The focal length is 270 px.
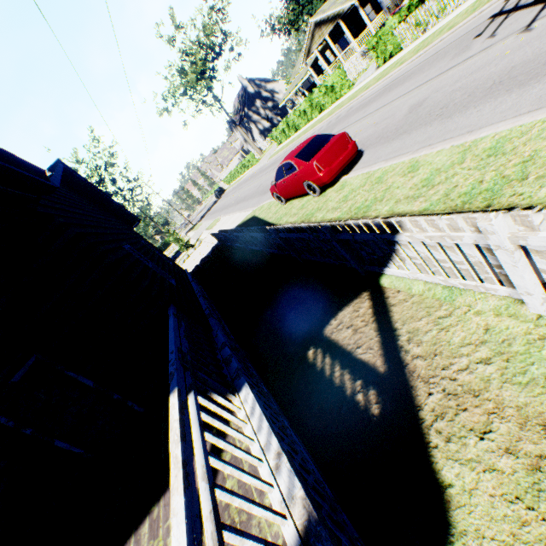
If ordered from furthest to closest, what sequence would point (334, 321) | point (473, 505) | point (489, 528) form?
point (334, 321), point (473, 505), point (489, 528)

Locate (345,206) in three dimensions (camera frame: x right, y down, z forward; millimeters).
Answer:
(1985, -1823, 7430)

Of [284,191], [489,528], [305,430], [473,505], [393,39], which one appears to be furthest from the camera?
[393,39]

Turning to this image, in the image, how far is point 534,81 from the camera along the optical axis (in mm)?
5176

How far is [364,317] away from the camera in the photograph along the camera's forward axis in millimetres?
4324

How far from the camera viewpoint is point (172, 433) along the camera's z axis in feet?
6.37

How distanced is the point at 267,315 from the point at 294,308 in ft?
3.26

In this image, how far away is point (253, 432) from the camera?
9.09ft

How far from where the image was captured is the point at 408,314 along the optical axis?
3.77 meters

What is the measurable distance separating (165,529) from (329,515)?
1787 millimetres

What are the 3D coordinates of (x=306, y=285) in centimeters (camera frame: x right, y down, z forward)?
(78, 29, 635)

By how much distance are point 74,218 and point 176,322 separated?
3.26m

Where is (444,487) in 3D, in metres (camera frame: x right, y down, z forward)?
(1.47, 1.83, 2.33)

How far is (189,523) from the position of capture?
4.29ft

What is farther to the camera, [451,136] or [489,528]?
[451,136]

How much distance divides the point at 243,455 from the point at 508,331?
9.29 ft

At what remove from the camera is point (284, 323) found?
5.95m

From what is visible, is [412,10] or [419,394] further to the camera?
[412,10]

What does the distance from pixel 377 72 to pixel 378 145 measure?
13.1m

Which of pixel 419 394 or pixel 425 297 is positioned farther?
pixel 425 297

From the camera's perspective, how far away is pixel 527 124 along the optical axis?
4379 millimetres

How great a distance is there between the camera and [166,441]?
419 centimetres

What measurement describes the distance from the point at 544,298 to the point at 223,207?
34799 millimetres
